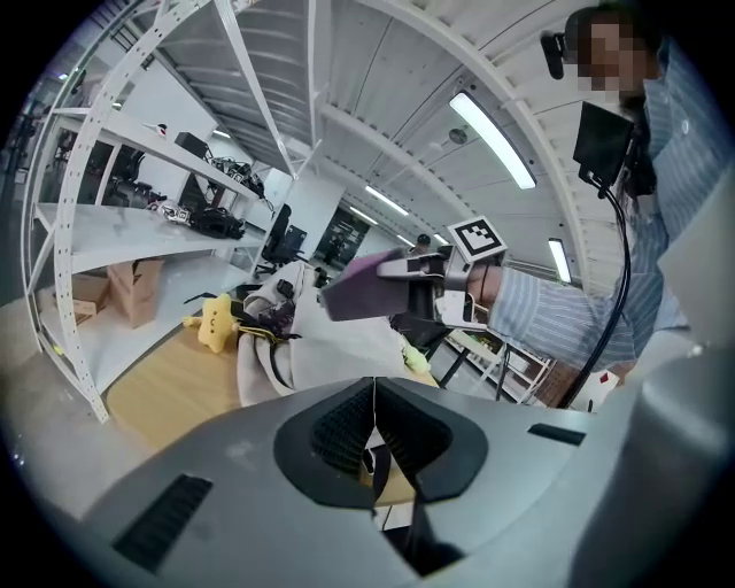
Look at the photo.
closer one (the spot at (346, 145), the cloth seen at (358, 286)) ... The cloth seen at (358, 286)
closer one (the spot at (445, 142), the spot at (269, 312)) ... The spot at (269, 312)
closer one (the spot at (356, 219), the spot at (391, 312)) ... The spot at (391, 312)
closer one (the spot at (347, 331), the spot at (233, 379)) ... The spot at (233, 379)
